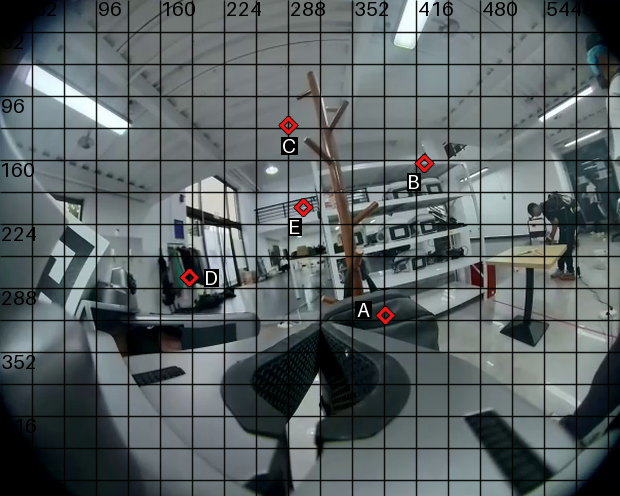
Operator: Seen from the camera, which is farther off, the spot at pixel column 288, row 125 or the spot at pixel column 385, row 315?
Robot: the spot at pixel column 288, row 125
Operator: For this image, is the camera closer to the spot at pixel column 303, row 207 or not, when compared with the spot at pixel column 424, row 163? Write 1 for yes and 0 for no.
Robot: 0
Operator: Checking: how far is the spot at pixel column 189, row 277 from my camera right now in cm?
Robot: 273 centimeters
